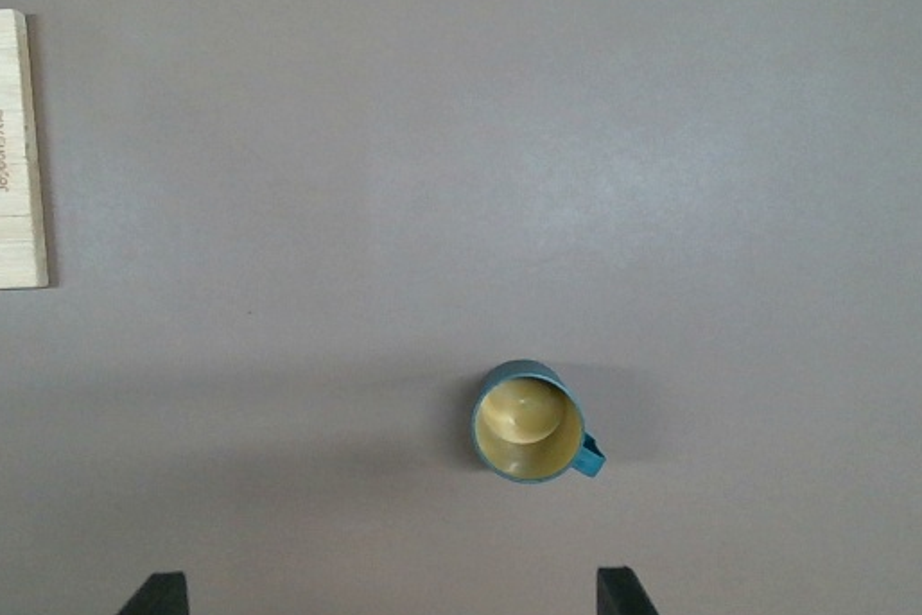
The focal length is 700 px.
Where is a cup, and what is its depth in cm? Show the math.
Pixel: (528, 427)
Opposite edges: (498, 366), (551, 477)
Size in pixels = √((551 - 498)² + (477 - 366)²) = 123 px
True size ≈ 10.2 cm
Depth = focal length · true size / size in pixels = 700 · 10.2 / 123 = 58.0 cm
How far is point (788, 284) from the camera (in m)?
0.576
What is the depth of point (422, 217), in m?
0.595
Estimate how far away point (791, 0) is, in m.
0.555
